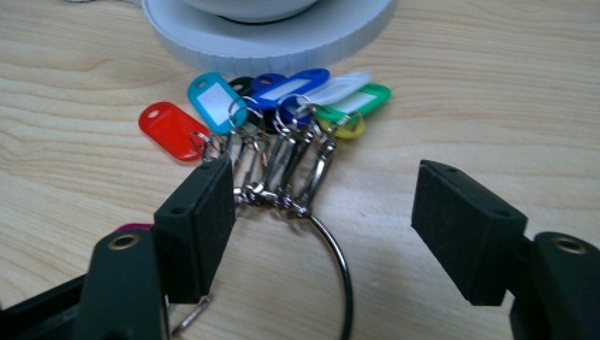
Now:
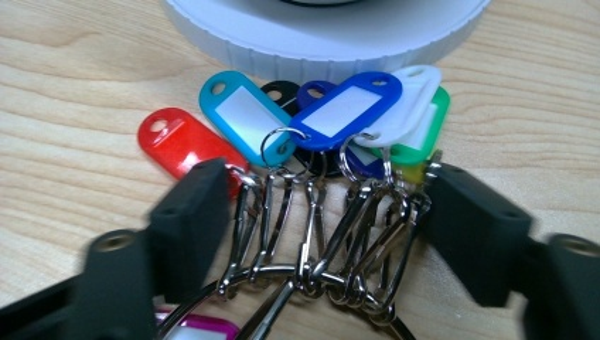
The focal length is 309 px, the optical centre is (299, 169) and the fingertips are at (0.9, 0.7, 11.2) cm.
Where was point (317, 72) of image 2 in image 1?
[262, 66]
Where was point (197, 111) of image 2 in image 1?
[181, 102]
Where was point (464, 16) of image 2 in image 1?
[366, 19]
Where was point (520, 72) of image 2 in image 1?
[417, 55]
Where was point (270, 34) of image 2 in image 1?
[227, 44]
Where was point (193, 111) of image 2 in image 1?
[177, 103]
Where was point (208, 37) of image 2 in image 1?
[186, 51]
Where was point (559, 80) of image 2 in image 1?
[446, 57]
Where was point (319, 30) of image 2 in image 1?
[260, 39]
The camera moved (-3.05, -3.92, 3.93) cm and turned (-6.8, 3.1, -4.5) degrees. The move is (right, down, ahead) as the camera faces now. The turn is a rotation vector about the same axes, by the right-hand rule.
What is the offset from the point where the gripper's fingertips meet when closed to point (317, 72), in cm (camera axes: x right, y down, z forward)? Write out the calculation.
In image 1: (262, 66)
Lens distortion: small
Without the rotation = (262, 66) rotated by (6.8, -3.1, 4.5) degrees = (253, 19)
Disparity in x = 253 - 317 = -64 px
Pixels from centre = 253 - 299 = -46 px
Depth = (focal length · move right - pixels from centre · move ahead) / disparity = (309 · (-3.05) - (-46) · 3.93) / (-64) = (-942.45 - (-180.78)) / (-64) = -761.67 / (-64) = 11.9 cm
Right of the camera = (x - centre x) · depth / focal length = (317 - 299) · 11.9 / 309 = 0.7 cm
Down from the camera = (y - centre y) · depth / focal length = (72 - 169) · 11.9 / 309 = -3.7 cm
Offset = (right, down, depth) - fingertips = (0.7, -3.7, 11.9) - (0.9, 0.7, 11.2) = (-0.2, -4.4, 0.7) cm
Between the fingers? no
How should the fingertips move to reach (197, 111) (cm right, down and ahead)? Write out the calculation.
In image 1: (181, 102)
Lens distortion: small
Without the rotation = (181, 102) rotated by (6.8, -3.1, 4.5) degrees = (164, 50)
Disparity in y = 50 - 111 = -61 px
Pixels from centre = 50 - 169 = -119 px
Depth = (focal length · move down - pixels from centre · move ahead) / disparity = (309 · (-3.92) - (-119) · 3.93) / (-61) = (-1211.28 - (-467.67)) / (-61) = -743.61 / (-61) = 12.2 cm
Right of the camera = (x - centre x) · depth / focal length = (197 - 299) · 12.2 / 309 = -4.0 cm
Down from the camera = (y - centre y) · depth / focal length = (111 - 169) · 12.2 / 309 = -2.3 cm
Offset = (right, down, depth) - fingertips = (-4.0, -2.3, 12.2) - (0.9, 0.7, 11.2) = (-4.9, -3.0, 1.0) cm
Between the fingers? no
